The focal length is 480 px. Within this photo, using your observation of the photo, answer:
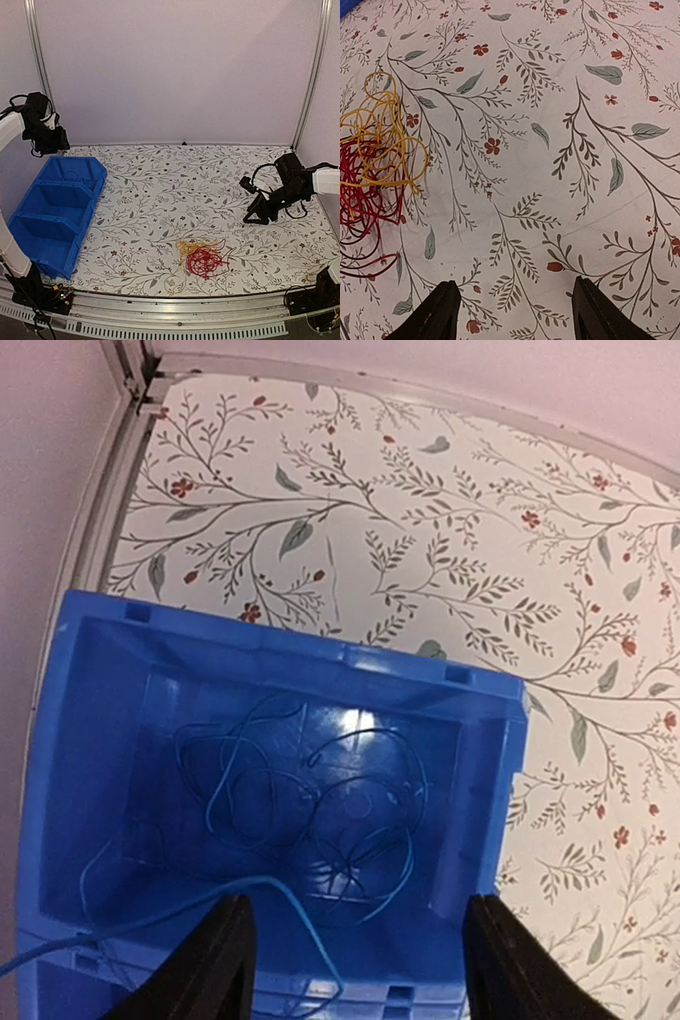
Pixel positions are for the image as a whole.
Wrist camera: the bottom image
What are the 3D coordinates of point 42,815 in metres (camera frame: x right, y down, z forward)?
(-0.124, 0.056, 0.169)

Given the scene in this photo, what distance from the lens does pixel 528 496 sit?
34.1cm

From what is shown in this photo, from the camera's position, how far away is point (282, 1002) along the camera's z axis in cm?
17.0

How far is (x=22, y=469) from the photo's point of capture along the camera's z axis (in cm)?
25.0

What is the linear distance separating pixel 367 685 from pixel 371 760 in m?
0.079

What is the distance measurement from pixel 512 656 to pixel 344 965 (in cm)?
22.8

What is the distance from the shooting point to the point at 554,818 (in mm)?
311

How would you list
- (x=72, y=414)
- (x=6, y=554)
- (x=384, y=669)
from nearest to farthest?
(x=384, y=669)
(x=6, y=554)
(x=72, y=414)

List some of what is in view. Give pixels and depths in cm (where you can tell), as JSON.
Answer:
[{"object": "bin", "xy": [292, 649], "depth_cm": 19.2}, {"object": "blue cable", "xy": [230, 764]}]

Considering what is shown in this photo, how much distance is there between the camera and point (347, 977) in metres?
0.177

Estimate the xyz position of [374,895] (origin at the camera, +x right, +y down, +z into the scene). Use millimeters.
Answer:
(21, 138, 287)

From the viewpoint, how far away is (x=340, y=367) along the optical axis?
1.127ft

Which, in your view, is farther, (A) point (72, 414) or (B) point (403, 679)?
(A) point (72, 414)

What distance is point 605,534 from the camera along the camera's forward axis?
13.62 inches

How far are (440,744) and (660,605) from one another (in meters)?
0.236

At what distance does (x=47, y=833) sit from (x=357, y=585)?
0.768 ft

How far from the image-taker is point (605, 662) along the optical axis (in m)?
0.331
